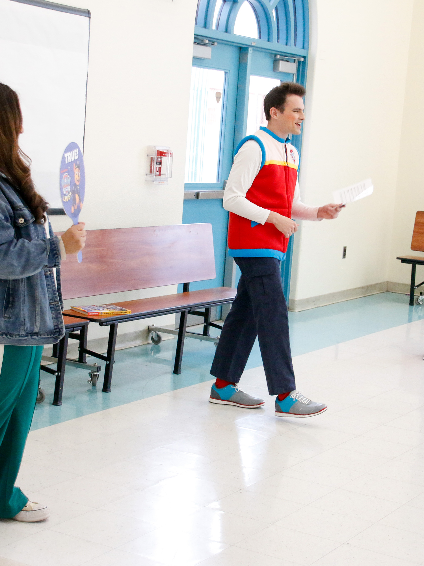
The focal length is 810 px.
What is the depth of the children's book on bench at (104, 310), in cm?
444.9
